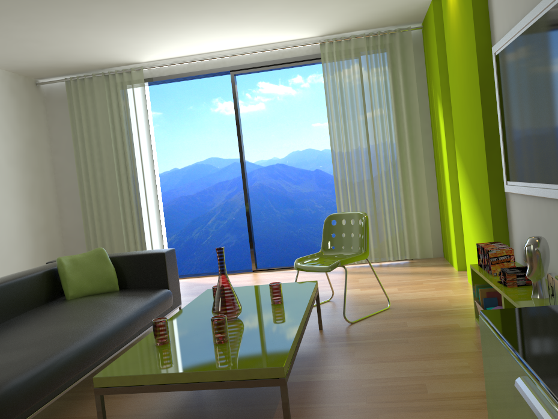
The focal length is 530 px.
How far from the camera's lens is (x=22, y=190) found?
609cm

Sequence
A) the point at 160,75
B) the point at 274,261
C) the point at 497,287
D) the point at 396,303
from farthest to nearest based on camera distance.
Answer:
the point at 274,261 → the point at 160,75 → the point at 396,303 → the point at 497,287

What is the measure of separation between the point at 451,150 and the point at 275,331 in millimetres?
3268

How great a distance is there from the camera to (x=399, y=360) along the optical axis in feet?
9.82

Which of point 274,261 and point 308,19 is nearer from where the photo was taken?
point 308,19

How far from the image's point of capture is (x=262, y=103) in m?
12.5

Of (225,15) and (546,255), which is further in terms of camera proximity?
(225,15)

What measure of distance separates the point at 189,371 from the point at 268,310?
3.04ft

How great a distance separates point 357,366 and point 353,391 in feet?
1.10

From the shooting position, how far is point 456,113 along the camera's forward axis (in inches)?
176

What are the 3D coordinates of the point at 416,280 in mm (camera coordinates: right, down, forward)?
(1296, 668, 5015)

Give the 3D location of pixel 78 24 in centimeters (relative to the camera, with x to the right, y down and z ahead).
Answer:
(-178, -163, 471)

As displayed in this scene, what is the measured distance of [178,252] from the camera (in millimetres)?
12307

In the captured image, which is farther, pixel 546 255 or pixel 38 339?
pixel 38 339

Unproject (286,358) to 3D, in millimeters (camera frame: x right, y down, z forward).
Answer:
(32, 612, 2193)

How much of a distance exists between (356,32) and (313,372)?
4250mm

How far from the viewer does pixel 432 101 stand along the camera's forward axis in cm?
571

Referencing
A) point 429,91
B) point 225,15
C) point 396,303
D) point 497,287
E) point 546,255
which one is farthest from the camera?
point 429,91

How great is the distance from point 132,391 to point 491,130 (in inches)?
108

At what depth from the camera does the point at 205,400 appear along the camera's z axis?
2.74 meters

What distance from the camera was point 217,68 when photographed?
249 inches

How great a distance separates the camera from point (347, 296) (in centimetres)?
467

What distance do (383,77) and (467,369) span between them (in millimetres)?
3903
